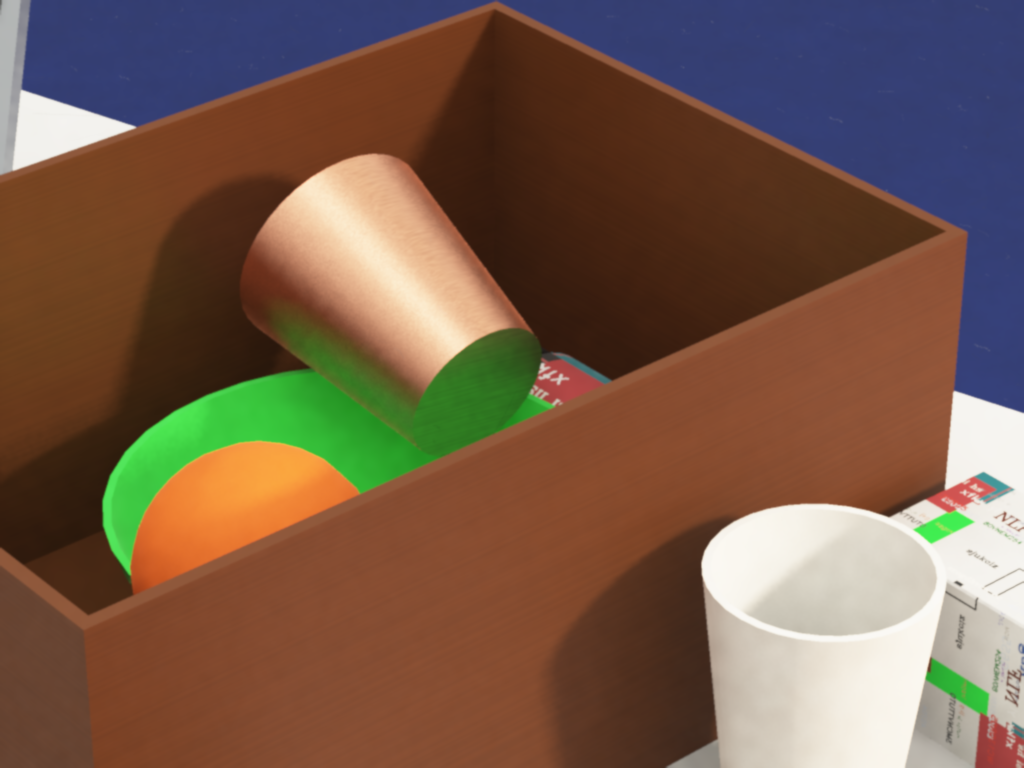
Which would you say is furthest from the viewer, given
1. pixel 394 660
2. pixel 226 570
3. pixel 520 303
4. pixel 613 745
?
pixel 520 303

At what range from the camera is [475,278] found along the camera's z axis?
4.006ft

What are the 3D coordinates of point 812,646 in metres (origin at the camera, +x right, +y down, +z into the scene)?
(0.097, 0.085, 1.061)

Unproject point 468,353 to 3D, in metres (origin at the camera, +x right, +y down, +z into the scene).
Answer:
(-0.016, -0.011, 1.201)

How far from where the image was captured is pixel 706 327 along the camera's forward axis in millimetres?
1295

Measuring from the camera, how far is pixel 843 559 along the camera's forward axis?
113.2 cm

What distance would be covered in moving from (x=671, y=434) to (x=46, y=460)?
0.941ft

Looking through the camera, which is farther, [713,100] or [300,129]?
[713,100]

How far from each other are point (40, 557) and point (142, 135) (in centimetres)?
17.6

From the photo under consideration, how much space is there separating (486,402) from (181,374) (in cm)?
14.0

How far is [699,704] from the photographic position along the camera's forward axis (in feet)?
3.859

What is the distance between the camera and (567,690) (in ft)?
3.679

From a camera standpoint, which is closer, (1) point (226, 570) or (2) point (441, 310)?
(1) point (226, 570)

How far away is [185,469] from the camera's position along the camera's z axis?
3.543ft

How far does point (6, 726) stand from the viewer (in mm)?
1021

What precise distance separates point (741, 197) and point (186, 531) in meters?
0.299

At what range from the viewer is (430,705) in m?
1.076

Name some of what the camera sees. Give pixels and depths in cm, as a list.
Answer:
- cup (390, 305): 120.8 cm
